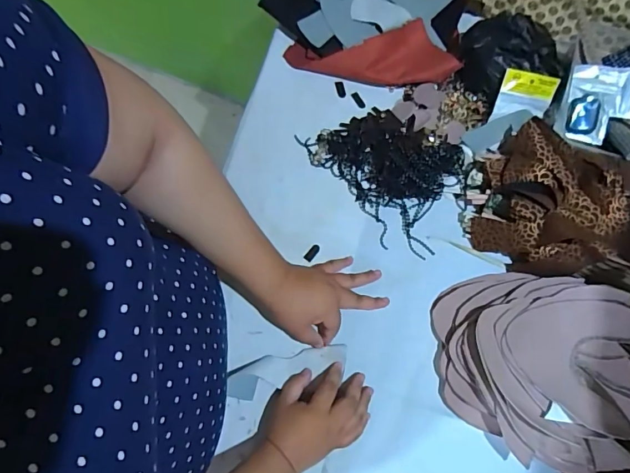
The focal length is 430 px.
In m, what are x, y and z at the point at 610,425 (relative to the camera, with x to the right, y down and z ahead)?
(0.353, 0.226, 0.507)

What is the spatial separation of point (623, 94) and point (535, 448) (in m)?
0.502

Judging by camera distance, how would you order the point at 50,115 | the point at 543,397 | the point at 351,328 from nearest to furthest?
1. the point at 50,115
2. the point at 543,397
3. the point at 351,328

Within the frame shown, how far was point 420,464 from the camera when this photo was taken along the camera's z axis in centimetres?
56.7

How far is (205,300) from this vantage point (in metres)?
0.452

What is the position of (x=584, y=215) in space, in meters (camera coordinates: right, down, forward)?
(0.353, -0.028, 0.566)

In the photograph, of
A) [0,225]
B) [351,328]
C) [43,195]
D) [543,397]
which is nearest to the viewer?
[0,225]

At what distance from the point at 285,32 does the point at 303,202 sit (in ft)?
0.921

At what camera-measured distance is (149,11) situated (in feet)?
4.340

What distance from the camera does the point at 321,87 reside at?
27.05 inches

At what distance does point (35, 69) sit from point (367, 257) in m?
0.462

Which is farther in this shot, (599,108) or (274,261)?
(599,108)

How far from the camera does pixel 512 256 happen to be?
0.613 meters

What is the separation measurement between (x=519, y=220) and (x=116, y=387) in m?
0.519

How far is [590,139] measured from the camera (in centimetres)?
63.9

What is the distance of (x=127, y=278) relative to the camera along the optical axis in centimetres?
28.1

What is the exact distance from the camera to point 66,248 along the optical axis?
245 millimetres

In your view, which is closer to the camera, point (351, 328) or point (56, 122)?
point (56, 122)

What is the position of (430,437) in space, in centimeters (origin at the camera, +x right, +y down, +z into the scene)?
(15.6, 27.3, 57.2)

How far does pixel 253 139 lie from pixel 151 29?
0.981 meters

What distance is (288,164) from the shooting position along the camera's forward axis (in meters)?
0.658

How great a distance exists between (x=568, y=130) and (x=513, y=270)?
0.741ft

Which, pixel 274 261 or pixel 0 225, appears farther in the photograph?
pixel 274 261
